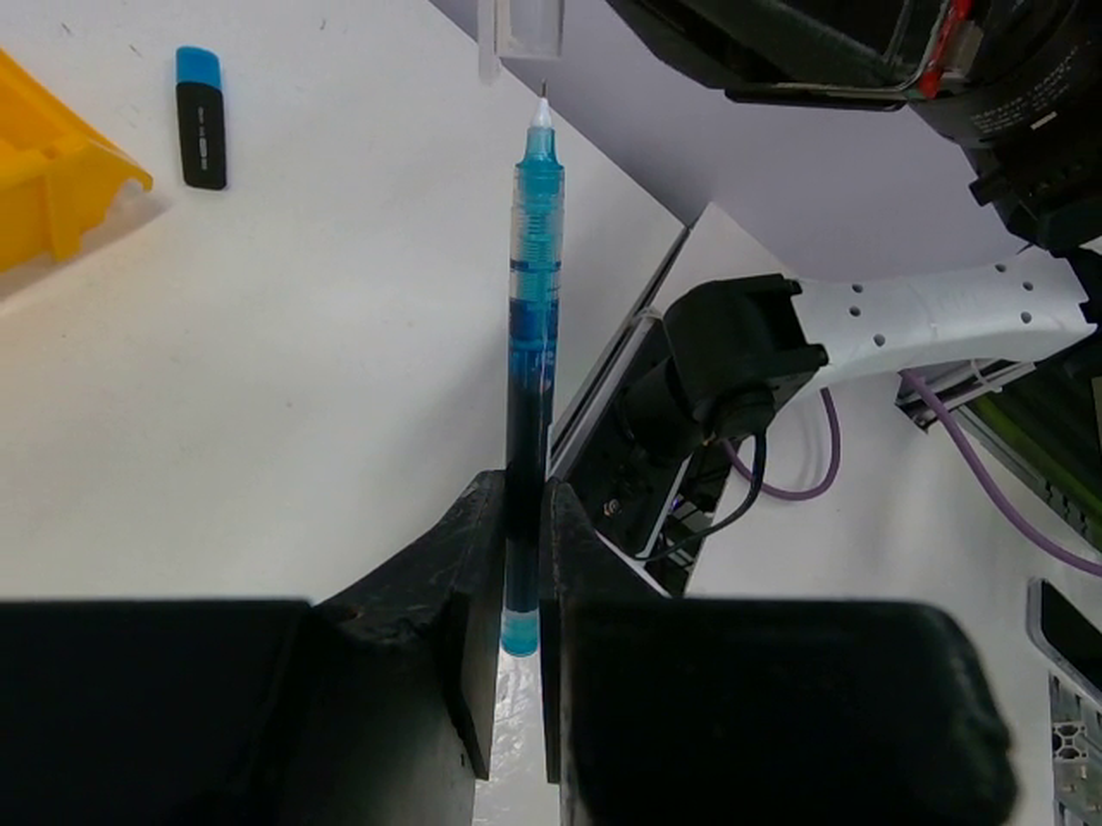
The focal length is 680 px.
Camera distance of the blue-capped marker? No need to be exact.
~17 in
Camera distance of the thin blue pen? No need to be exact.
~5 in
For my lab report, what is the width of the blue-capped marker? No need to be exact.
~1 in
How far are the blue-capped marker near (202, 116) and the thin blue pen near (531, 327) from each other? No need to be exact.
~16 in
